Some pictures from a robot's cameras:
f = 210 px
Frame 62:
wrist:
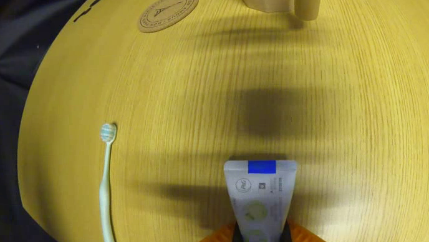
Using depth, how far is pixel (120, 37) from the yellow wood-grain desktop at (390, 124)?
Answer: 13.4 inches
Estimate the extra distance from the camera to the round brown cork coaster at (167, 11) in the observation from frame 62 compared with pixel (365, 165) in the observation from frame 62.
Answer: 4.8 inches
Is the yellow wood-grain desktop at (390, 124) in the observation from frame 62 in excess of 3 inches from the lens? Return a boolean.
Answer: true
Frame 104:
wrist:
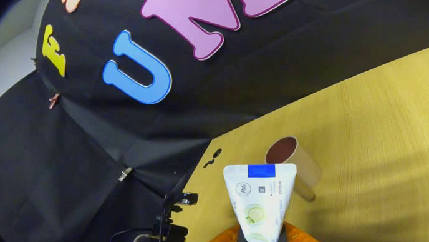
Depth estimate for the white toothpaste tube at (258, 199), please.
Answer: 4.1 inches
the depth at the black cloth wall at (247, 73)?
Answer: 23.1 inches
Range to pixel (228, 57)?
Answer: 21.9 inches
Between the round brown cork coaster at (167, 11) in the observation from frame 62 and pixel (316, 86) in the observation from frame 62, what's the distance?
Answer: 8.7 inches
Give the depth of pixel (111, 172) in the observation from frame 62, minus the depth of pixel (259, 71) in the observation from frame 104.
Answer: -15.2 inches
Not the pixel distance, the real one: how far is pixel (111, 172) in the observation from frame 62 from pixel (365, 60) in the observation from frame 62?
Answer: 10.6 inches
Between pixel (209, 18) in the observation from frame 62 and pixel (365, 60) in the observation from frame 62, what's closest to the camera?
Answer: pixel (365, 60) in the observation from frame 62
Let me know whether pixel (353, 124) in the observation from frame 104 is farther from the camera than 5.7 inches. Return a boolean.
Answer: true
